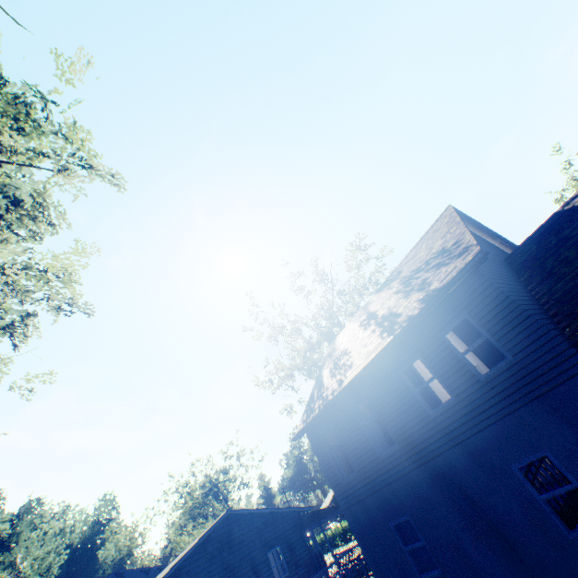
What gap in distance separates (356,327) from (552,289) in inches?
339

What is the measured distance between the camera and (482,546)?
8007 mm

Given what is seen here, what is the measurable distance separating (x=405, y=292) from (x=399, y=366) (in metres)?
3.17

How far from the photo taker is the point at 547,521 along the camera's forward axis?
6976 mm

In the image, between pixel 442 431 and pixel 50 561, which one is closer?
pixel 442 431

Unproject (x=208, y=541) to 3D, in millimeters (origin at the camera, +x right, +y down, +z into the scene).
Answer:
(-5050, 16025, 18596)

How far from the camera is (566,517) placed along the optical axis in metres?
6.87

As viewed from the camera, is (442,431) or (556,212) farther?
(556,212)

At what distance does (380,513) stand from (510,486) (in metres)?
4.87

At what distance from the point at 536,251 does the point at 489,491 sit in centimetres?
807

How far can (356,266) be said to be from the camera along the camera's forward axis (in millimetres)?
28397

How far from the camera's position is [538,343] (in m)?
7.20

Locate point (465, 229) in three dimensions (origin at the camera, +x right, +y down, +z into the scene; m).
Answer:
(6.02, -2.01, 9.98)

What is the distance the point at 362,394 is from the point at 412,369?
223 centimetres

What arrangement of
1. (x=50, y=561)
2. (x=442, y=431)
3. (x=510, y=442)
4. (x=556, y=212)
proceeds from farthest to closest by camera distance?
(x=50, y=561), (x=556, y=212), (x=442, y=431), (x=510, y=442)

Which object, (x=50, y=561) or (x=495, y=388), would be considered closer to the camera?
(x=495, y=388)

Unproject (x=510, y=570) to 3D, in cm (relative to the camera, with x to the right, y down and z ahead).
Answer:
(570, 725, 751)

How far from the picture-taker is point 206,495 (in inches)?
2083

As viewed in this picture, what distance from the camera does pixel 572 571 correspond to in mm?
6606

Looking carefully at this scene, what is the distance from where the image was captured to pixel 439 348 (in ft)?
29.8

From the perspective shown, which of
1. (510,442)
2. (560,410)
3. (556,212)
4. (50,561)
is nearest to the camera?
(560,410)

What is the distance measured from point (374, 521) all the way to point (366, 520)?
16.1 inches

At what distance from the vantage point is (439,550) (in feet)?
29.2
